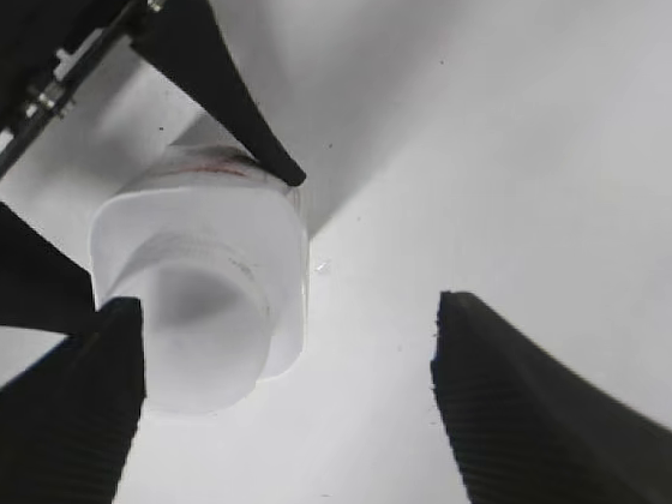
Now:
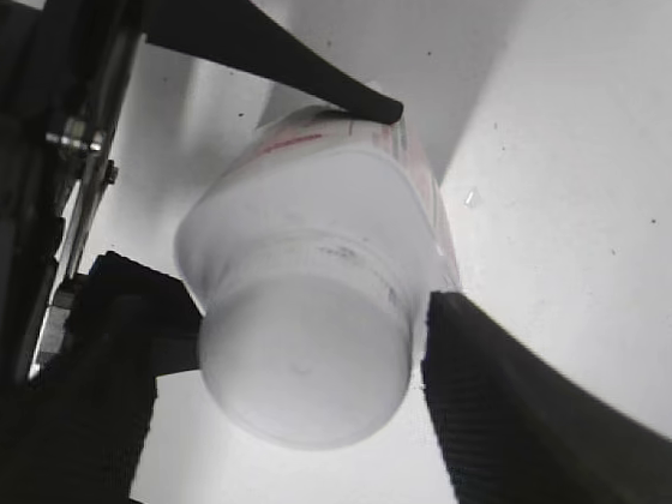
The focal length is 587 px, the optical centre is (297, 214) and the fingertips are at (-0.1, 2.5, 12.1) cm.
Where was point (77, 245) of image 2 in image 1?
out of view
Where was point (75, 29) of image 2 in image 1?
[82, 10]
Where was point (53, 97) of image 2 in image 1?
[42, 59]
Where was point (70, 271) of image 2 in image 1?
out of view
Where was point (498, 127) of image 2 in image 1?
[360, 220]
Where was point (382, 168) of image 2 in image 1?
[286, 217]
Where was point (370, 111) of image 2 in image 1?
[282, 170]
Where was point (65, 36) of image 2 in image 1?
[73, 12]
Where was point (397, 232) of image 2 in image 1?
[283, 265]
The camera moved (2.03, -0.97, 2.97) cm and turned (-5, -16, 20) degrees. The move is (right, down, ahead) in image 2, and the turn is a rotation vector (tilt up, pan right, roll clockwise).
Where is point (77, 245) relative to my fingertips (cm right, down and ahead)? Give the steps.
In image 1: out of view, so can't triangulate
Estimated depth ≈ 16.5 cm
Right of the camera = (x - centre x) × depth / focal length = (77 - 297) × 16.5 / 587 = -6.2 cm
Down from the camera = (y - centre y) × depth / focal length = (245 - 214) × 16.5 / 587 = 0.9 cm
From the fingertips = (right, down, depth) - fingertips = (-6.2, 0.9, 16.5) - (-0.1, 2.5, 12.1) = (-6.1, -1.6, 4.4) cm
Would closing now pinch that exact spot? no
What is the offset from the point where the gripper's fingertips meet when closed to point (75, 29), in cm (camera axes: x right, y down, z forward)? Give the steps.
In image 1: (82, 10)
Lens distortion: small
Without the rotation = (82, 10) rotated by (5, 16, -20) degrees = (187, 25)
Parallax in x = 187 - 75 = 112 px
Pixels from centre = 187 - 297 = -110 px
Depth = (focal length × move right - pixels from centre × move ahead) / parallax = (587 × 2.03 - (-110) × 2.97) / 112 = (1191.61 - (-326.7)) / 112 = 1518.31 / 112 = 13.6 cm
Right of the camera = (x - centre x) × depth / focal length = (75 - 297) × 13.6 / 587 = -5.1 cm
Down from the camera = (y - centre y) × depth / focal length = (29 - 214) × 13.6 / 587 = -4.3 cm
From the fingertips = (right, down, depth) - fingertips = (-5.1, -4.3, 13.6) - (-0.1, 2.5, 12.1) = (-5.0, -6.8, 1.5) cm
Would closing now pinch that exact spot? no
